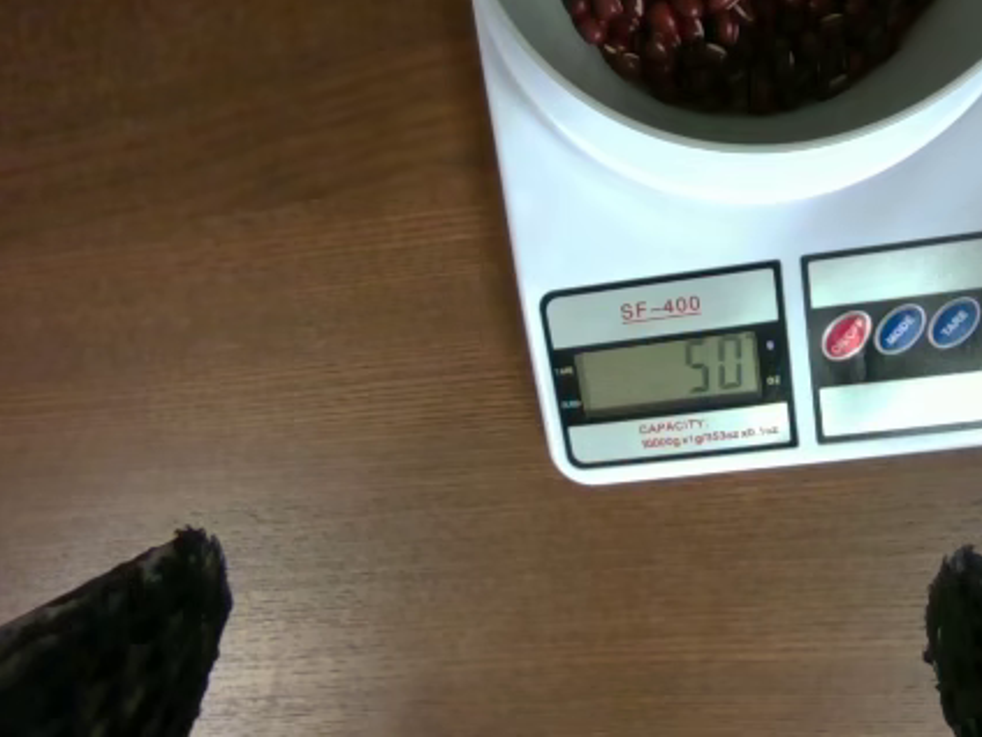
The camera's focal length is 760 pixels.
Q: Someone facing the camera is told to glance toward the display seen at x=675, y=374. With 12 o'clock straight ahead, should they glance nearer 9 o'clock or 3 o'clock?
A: 9 o'clock
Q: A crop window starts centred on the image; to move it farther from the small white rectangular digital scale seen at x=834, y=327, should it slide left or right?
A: left
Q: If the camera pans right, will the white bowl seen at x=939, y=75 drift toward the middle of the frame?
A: yes
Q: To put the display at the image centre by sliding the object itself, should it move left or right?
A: left
